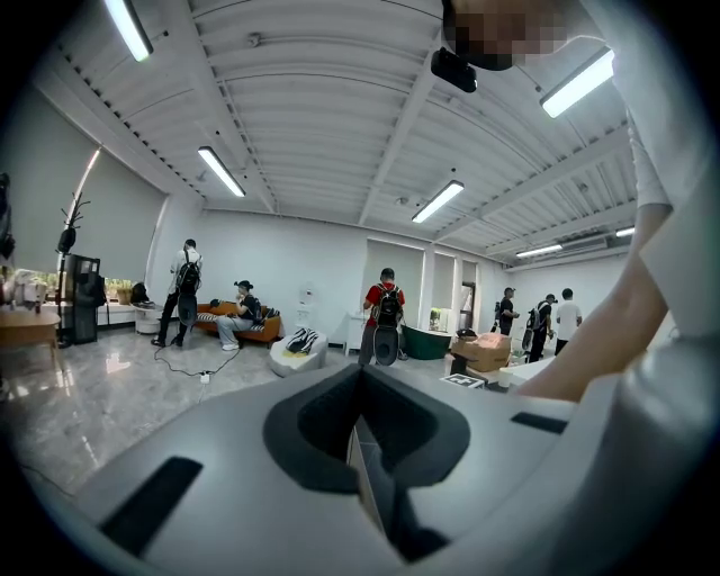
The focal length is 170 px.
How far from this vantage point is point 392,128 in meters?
1.36

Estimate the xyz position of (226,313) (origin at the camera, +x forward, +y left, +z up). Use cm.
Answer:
(272.6, 248.8, -54.4)

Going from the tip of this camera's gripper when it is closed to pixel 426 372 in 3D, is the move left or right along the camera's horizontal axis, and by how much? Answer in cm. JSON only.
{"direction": "right", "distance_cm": 110.9}

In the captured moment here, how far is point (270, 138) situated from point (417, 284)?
3.76 metres

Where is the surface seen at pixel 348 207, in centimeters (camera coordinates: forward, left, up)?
(313.6, 19.7, 150.4)

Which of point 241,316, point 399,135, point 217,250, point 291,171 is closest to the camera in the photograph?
point 399,135

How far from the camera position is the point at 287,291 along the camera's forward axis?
3.30 meters

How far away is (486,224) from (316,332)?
3.53 meters

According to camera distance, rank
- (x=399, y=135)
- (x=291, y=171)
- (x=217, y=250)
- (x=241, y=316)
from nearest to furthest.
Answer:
(x=399, y=135), (x=291, y=171), (x=241, y=316), (x=217, y=250)

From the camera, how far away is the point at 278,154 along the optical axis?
181.4 cm

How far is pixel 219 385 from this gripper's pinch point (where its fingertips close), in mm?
2097

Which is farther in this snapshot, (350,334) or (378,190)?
(350,334)

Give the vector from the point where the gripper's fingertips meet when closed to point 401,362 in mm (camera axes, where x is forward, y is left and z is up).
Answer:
(2718, -755, -1346)

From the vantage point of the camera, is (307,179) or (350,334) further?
(350,334)

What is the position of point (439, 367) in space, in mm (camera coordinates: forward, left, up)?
(2708, -1454, -1488)

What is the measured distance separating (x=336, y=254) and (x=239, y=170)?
2.35 meters

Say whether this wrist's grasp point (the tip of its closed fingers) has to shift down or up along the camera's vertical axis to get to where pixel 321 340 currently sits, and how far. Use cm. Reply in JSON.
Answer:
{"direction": "down", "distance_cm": 71.4}

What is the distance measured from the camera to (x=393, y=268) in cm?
371.3

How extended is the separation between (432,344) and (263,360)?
2956 mm

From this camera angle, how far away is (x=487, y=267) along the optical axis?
13.586 ft

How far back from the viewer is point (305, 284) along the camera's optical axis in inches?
123.30

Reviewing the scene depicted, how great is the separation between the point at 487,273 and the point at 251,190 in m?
6.02

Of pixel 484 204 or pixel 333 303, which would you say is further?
pixel 333 303

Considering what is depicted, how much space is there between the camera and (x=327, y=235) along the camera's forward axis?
349.3cm

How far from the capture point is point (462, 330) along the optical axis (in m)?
3.33

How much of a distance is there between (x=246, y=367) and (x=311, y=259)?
2.29 meters

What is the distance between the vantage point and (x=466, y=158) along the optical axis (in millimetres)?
1507
